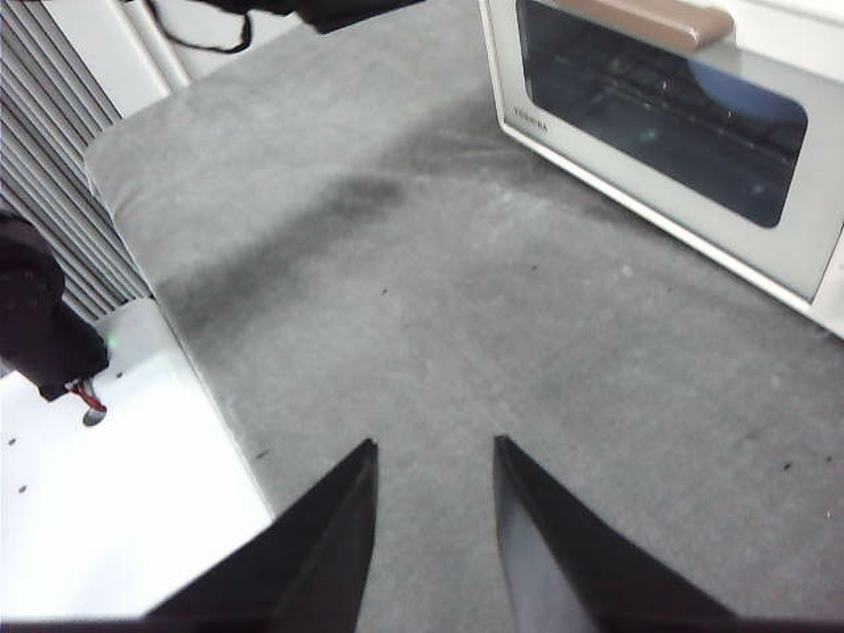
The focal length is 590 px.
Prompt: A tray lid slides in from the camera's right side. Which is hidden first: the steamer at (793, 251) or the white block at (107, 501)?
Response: The steamer.

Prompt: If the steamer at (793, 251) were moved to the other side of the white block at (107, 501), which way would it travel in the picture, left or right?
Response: Left.

